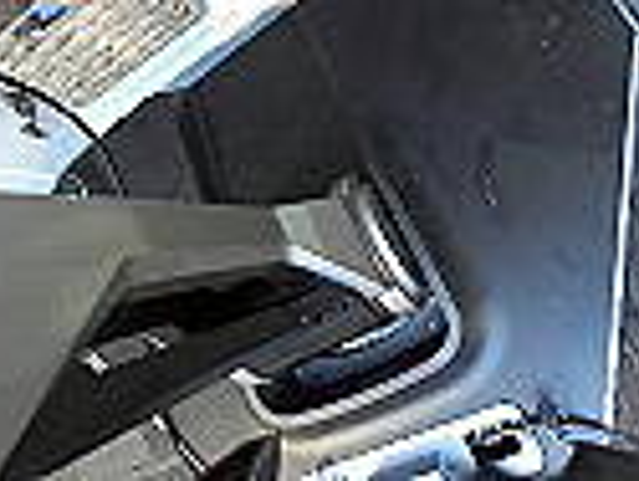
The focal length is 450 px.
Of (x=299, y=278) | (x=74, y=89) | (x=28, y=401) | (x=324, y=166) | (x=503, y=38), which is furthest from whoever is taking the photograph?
(x=74, y=89)

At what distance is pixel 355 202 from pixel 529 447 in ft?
0.79

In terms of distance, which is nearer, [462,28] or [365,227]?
[365,227]

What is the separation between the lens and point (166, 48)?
759 mm

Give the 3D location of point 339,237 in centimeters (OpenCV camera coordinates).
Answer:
(1.4, -0.2, 29.8)

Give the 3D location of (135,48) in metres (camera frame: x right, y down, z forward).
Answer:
(-0.292, -0.306, 0.729)

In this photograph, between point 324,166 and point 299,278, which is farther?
point 324,166

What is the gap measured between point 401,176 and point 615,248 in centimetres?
18.4

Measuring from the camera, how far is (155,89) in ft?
2.57

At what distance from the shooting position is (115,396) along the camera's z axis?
13.7 cm

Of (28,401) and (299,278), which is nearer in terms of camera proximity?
(28,401)

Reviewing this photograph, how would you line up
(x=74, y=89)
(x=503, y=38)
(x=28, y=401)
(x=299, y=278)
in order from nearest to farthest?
(x=28, y=401), (x=299, y=278), (x=503, y=38), (x=74, y=89)

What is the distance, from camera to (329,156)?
1.548 feet

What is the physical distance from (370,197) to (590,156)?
179 mm

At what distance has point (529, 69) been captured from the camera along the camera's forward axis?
0.37m

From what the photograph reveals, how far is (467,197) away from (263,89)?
0.925 feet

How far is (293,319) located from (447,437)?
0.721ft

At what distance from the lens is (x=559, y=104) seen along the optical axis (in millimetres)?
356

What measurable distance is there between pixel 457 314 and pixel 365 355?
12.5cm

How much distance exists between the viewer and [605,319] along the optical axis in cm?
33.2

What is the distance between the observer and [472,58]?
390 mm

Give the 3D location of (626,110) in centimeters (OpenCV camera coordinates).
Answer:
(24.1, -10.3, 33.6)

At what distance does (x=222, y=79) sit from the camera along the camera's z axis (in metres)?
0.57
